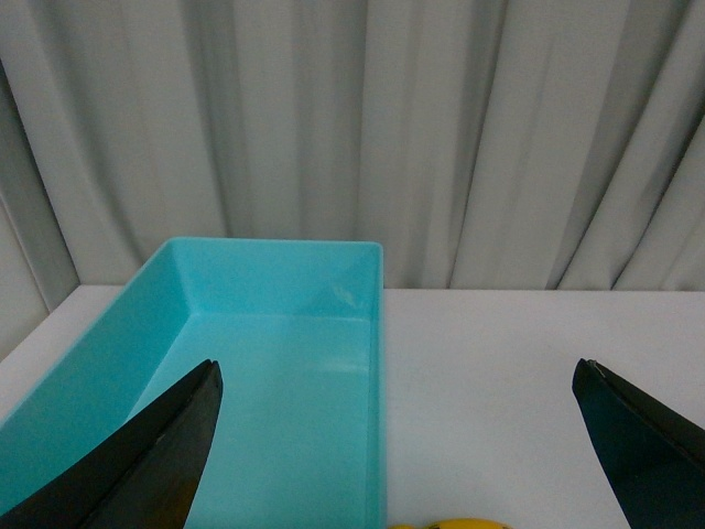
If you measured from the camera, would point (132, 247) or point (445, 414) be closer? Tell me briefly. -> Point (445, 414) is closer to the camera.
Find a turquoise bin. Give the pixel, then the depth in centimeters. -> (270, 331), 50.2 cm
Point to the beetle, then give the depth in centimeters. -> I don't see any beetle in this image.
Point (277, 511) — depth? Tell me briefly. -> It's roughly 32.6 cm from the lens.
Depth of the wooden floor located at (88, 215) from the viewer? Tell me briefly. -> I can't see the wooden floor here.
